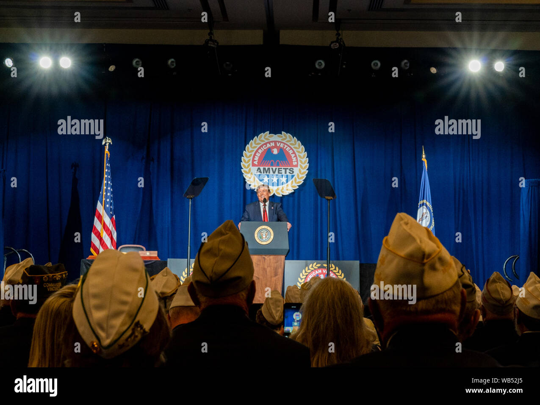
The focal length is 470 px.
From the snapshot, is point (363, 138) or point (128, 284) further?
point (363, 138)

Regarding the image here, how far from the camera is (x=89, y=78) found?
8147 mm

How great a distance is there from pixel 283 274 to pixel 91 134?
454cm

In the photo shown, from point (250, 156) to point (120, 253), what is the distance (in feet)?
22.9

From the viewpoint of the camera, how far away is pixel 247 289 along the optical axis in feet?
5.17

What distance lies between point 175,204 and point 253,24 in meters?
3.28

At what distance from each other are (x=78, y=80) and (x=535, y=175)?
8016 millimetres

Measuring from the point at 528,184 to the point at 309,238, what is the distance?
3.33 metres

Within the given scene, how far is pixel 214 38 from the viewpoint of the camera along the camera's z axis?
319 inches

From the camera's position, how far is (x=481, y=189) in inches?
317

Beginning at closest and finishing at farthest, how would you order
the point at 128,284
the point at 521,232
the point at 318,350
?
the point at 128,284 → the point at 318,350 → the point at 521,232

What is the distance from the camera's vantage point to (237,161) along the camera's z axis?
319 inches

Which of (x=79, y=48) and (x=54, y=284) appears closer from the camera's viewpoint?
(x=54, y=284)

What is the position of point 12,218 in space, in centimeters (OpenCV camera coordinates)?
(-432, 27, 796)

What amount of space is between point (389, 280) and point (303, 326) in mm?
711

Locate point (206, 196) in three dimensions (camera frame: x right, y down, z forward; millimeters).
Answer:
(-1083, -96, 8036)

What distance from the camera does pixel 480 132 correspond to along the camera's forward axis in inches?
321

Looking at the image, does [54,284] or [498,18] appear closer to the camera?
[54,284]

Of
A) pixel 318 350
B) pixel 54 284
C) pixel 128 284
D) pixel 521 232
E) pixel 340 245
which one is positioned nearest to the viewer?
pixel 128 284

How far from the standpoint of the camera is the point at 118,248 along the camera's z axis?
732 cm

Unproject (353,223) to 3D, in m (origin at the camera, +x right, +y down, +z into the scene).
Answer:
(1.40, 0.36, 7.99)

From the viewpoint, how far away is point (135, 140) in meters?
8.10

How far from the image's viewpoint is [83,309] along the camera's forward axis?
1.07 metres
